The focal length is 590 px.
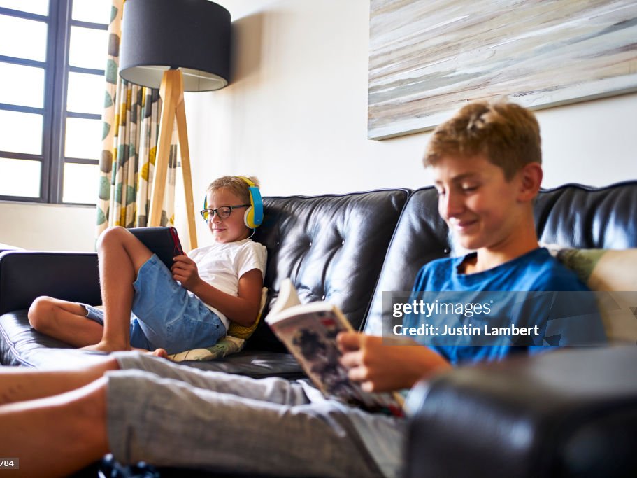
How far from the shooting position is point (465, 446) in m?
0.42

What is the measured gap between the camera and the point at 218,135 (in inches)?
130

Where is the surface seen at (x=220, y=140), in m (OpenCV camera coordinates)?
(-0.55, -0.55, 3.29)

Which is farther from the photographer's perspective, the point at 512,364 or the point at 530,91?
the point at 530,91

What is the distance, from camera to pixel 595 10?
1513 mm

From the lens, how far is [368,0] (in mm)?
2303

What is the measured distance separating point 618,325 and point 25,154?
4.19 metres

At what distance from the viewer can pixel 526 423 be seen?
1.28 ft

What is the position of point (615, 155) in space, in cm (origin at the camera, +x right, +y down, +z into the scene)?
(76, -21, 152)

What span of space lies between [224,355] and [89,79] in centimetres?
336

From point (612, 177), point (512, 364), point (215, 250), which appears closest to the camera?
point (512, 364)

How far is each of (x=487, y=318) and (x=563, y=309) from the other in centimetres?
13

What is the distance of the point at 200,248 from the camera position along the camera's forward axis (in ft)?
6.93

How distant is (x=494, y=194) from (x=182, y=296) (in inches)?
40.5

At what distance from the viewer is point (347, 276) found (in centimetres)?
163

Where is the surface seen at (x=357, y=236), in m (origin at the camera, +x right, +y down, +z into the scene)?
(0.11, -0.01, 1.68)

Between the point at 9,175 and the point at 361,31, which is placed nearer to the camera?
the point at 361,31

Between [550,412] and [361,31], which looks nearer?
[550,412]

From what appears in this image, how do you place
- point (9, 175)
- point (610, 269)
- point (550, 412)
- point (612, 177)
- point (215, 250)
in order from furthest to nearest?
point (9, 175)
point (215, 250)
point (612, 177)
point (610, 269)
point (550, 412)

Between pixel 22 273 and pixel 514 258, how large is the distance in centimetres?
188

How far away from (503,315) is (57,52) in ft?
13.8

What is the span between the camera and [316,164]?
8.42 ft

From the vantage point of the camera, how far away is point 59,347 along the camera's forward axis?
165cm
